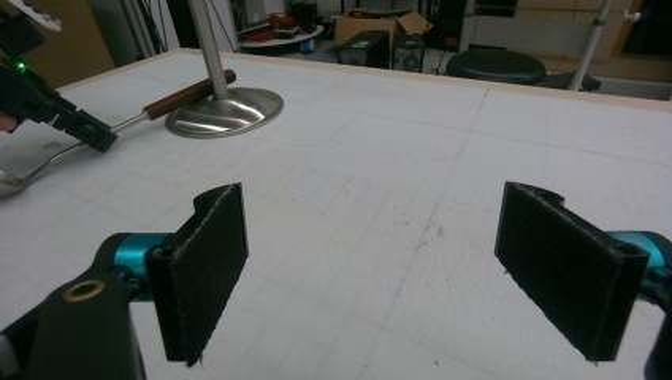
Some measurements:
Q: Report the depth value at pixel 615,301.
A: Somewhere near 6.6 cm.
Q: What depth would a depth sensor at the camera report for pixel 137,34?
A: Depth: 201.4 cm.
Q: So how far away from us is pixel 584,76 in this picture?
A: Approximately 172.5 cm.
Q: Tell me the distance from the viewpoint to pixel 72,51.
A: Roughly 165.4 cm from the viewpoint.
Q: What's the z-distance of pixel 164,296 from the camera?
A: I'd estimate 6.5 cm.
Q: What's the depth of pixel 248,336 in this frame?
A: Approximately 19.2 cm.
